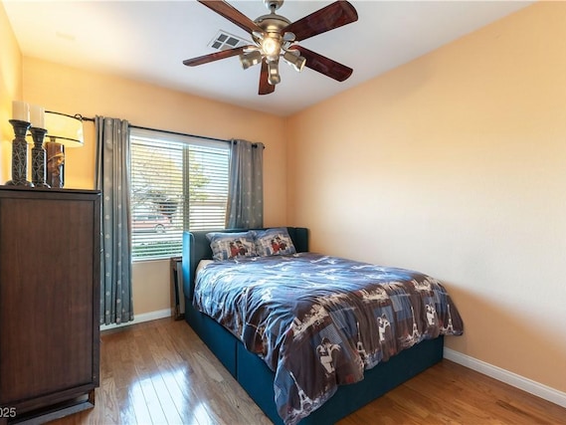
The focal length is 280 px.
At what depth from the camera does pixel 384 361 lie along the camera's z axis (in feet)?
5.95

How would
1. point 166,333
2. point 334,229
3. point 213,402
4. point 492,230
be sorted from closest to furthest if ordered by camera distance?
1. point 213,402
2. point 492,230
3. point 166,333
4. point 334,229

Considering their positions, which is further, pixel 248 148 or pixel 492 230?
pixel 248 148

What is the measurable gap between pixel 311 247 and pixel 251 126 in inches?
76.2

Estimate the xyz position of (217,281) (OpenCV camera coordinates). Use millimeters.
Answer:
(-569, 593, 2370)

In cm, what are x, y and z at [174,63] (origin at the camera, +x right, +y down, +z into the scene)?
(-108, -148, 272)

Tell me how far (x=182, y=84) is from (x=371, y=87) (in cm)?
214

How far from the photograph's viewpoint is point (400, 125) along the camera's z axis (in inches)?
110

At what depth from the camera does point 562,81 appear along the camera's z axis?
1856mm

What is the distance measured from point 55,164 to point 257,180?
2.32 metres

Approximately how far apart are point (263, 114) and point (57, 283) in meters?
3.26

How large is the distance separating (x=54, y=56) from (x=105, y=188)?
1296mm

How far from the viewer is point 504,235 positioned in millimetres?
2110

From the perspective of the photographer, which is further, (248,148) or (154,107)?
(248,148)

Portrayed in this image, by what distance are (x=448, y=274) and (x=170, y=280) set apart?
2.94 meters

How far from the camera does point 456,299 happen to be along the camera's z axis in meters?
2.38

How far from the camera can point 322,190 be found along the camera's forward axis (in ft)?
12.3

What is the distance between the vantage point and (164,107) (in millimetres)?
3252

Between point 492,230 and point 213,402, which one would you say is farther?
point 492,230

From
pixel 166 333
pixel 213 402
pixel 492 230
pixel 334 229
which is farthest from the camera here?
pixel 334 229

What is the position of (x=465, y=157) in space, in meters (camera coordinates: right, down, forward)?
(1.53, -0.46, 2.33)

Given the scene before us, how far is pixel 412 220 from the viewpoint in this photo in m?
2.70

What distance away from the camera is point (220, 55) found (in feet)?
6.15
